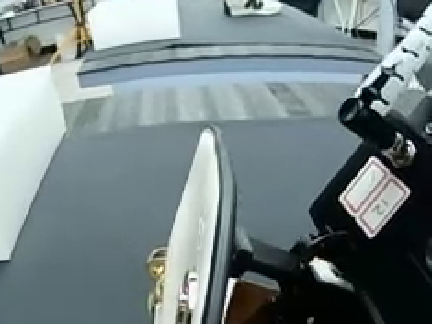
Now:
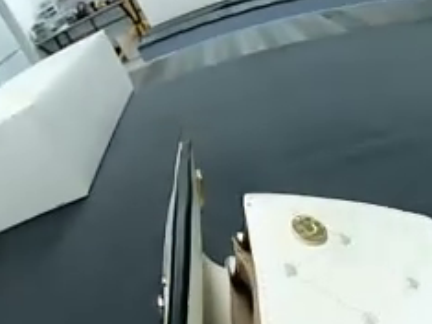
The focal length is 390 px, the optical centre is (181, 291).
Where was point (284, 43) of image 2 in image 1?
[224, 117]
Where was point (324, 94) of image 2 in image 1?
[251, 197]
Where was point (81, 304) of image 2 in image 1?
out of view
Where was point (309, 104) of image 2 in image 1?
[235, 205]
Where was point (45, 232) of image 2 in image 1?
out of view
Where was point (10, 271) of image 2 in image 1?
out of view
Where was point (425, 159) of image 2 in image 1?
hidden
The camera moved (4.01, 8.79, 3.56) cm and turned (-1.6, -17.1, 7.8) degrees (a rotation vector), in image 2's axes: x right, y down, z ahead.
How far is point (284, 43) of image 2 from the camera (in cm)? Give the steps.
Match in image 1: (224, 117)
Lens distortion: too large to triangulate
Depth ≈ 60.8 cm
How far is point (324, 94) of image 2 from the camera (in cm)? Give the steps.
Match in image 1: (251, 197)
Lens distortion: too large to triangulate
Depth ≈ 43.3 cm
